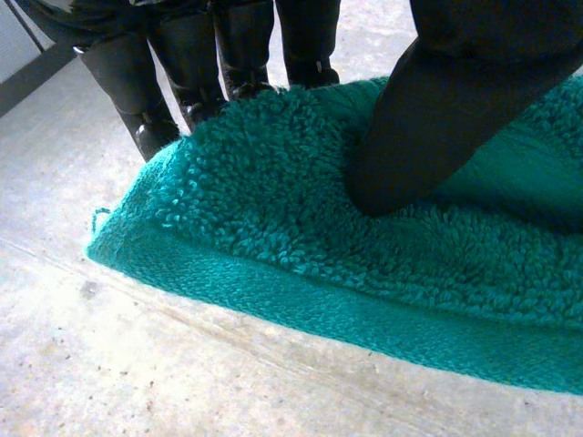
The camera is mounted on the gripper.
[request] Pick the nearer of point 227,368 and point 3,149.
[reply] point 227,368
[request] How much distance separates the camera from point 33,129?
[reply] approximately 1.145 meters
[request] What's the camera depth reading for point 168,305?
[reply] approximately 0.774 meters
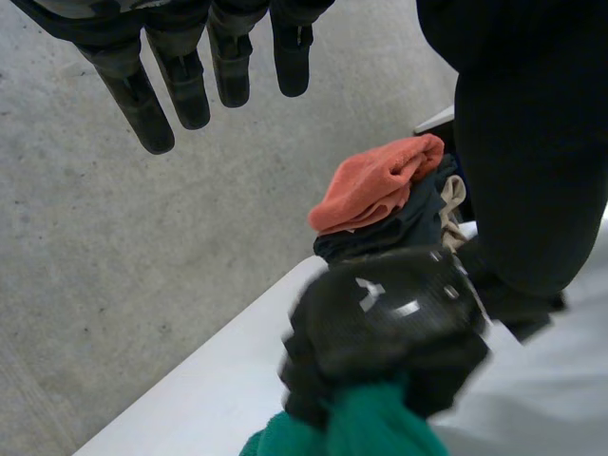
[request] Pick the nearer of point 197,140 and point 109,322.
[reply] point 109,322
[request] How much distance separates the camera from point 407,20?
[reply] approximately 1.905 meters
[request] What's the camera depth reading for point 215,349?
[reply] approximately 0.705 meters
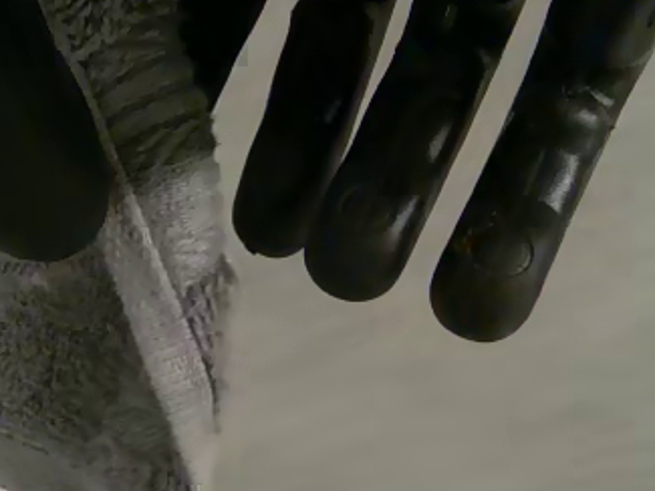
[request] How much distance separates the camera from point 321,433?
[reply] approximately 0.595 meters
[request] What's the camera depth reading for point 653,222?
[reply] approximately 0.577 meters
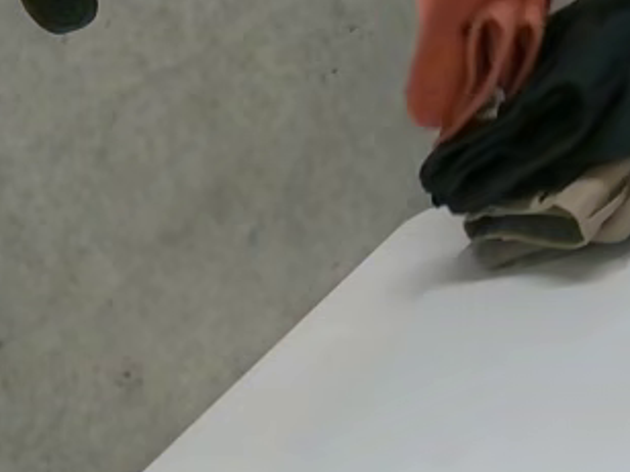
[request] How much distance separates the camera from point 342,444?
[reply] approximately 0.580 meters
[request] What's the camera depth reading for point 510,319?
[reply] approximately 0.613 meters
